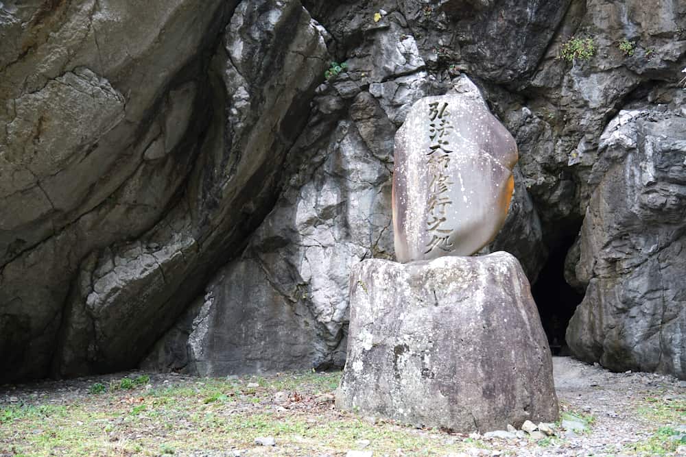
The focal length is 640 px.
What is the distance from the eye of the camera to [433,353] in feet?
15.8

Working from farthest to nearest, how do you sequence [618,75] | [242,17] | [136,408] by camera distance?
[618,75] > [242,17] > [136,408]

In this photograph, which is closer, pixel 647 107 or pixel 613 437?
pixel 613 437

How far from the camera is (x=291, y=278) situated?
8555 mm

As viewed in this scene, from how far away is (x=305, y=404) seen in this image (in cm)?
549

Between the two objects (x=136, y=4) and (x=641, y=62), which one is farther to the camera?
(x=641, y=62)

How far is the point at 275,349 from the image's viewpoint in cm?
836

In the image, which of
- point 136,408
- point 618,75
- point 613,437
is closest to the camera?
point 613,437

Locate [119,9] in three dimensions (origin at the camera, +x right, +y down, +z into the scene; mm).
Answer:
(-2117, -2075, 6020)

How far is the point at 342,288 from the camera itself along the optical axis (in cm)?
832

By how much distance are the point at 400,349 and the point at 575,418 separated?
58.0 inches

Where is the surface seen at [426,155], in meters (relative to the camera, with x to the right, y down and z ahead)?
(0.76, -0.66, 5.77)

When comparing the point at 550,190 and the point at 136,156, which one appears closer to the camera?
the point at 136,156

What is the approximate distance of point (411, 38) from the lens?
28.0 feet

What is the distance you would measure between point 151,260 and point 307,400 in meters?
3.16

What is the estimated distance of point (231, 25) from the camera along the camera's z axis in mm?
7141

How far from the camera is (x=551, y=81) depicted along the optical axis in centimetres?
881

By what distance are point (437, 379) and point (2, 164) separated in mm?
4540

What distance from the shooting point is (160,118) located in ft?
23.6

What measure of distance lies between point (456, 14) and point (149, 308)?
5.65 metres

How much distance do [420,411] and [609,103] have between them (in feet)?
18.7

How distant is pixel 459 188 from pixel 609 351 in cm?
406

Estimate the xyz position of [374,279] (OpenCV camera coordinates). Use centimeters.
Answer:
(26, 42, 529)
